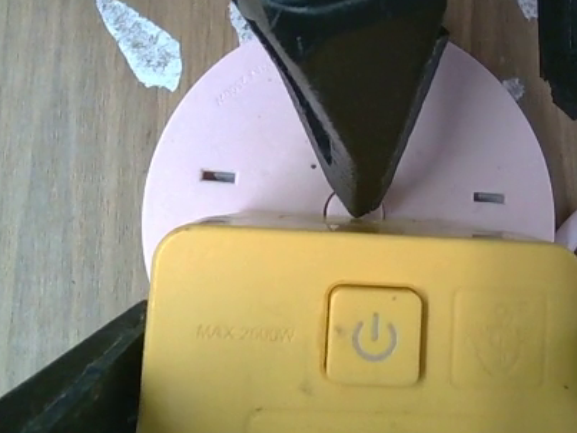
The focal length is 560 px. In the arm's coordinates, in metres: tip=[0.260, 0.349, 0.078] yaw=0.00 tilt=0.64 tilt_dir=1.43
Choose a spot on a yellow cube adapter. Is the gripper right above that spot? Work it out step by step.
Yellow cube adapter: at (314, 351)
Going straight down, the gripper lands at: (361, 328)
Gap right in the picture ≈ -0.008 m
Gap up in the picture ≈ -0.001 m
Picture right, in the arm's axes = (cos(yaw), sin(yaw)) = (cos(0.00), sin(0.00)) = (1.000, 0.000)
Picture up, in the arm's axes = (-sin(yaw), cos(yaw)) = (0.000, 1.000)
Move = gap right × picture right + gap up × picture up = -0.008 × (1.000, 0.000) + (-0.001) × (0.000, 1.000) = (-0.008, -0.001) m
Target = tip + move = (0.260, 0.349) + (-0.008, -0.001) = (0.252, 0.348) m
Length of the move = √((-0.008)² + (-0.001)²) = 0.008 m
Lined up (within 0.02 m)? 0.008 < 0.02, so yes
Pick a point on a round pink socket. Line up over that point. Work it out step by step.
Round pink socket: at (234, 154)
Going straight down, the gripper lands at: (361, 328)
Gap right in the picture ≈ -0.027 m
Gap up in the picture ≈ 0.036 m
Picture right, in the arm's axes = (cos(yaw), sin(yaw)) = (cos(0.00), sin(0.00)) = (1.000, 0.000)
Picture up, in the arm's axes = (-sin(yaw), cos(yaw)) = (0.000, 1.000)
Move = gap right × picture right + gap up × picture up = -0.027 × (1.000, 0.000) + 0.036 × (0.000, 1.000) = (-0.027, 0.036) m
Target = tip + move = (0.260, 0.349) + (-0.027, 0.036) = (0.233, 0.385) m
Length of the move = √((-0.027)² + 0.036²) = 0.045 m
Lined up before moving (within 0.02 m)? 0.045 ≥ 0.02, so no
